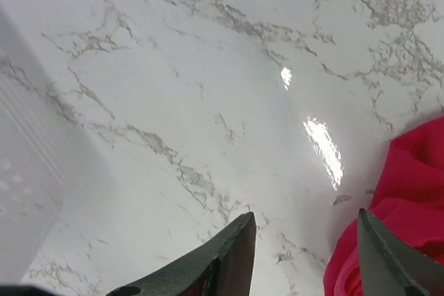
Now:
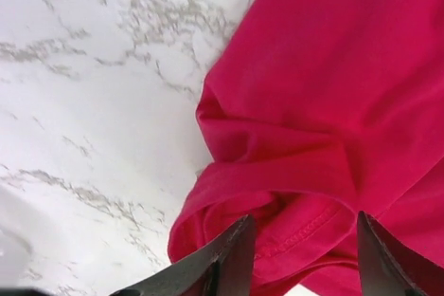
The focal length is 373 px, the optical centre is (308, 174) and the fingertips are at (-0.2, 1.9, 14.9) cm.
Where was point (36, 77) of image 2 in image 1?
[242, 50]
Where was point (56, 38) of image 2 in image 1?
[297, 30]
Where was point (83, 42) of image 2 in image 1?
[323, 45]
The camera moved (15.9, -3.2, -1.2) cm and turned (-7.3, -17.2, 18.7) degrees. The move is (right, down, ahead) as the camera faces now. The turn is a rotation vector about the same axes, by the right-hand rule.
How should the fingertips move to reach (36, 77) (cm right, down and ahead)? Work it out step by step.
Same point in image 1: (242, 50)
Lens distortion: small
With the camera's turn undone = (242, 50) rotated by (7.3, 17.2, -18.7) degrees = (307, 10)
Shift in x = 307 - 36 = 271 px
Pixels from centre = 307 - 308 = -1 px
Depth = (focal length × move right - pixels from centre × move ahead) / shift = (373 × 15.9 - (-1) × (-1.2)) / 271 = (5930.7 - 1.2) / 271 = 5929.5 / 271 = 21.9 cm
Right of the camera ≈ -16.2 cm
Down from the camera ≈ -5.8 cm
From the fingertips = (right, down, depth) - fingertips = (-16.2, -5.8, 21.9) - (-0.2, 1.9, 14.9) = (-16.0, -7.7, 7.0) cm
If I closed now, would that point be between the fingertips? no
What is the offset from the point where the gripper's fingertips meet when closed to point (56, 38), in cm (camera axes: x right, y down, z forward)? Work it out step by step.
Same point in image 1: (297, 30)
Lens distortion: small
With the camera's turn undone = (297, 30) rotated by (7.3, 17.2, -18.7) degrees = (354, -37)
Shift in x = 354 - 56 = 298 px
Pixels from centre = 354 - 308 = 46 px
Depth = (focal length × move right - pixels from centre × move ahead) / shift = (373 × 15.9 - 46 × (-1.2)) / 298 = (5930.7 - (-55.2)) / 298 = 5985.9 / 298 = 20.1 cm
Right of the camera ≈ -13.8 cm
Down from the camera ≈ -7.4 cm
From the fingertips = (right, down, depth) - fingertips = (-13.8, -7.4, 20.1) - (-0.2, 1.9, 14.9) = (-13.6, -9.3, 5.2) cm
If I closed now, would that point be between the fingertips? no
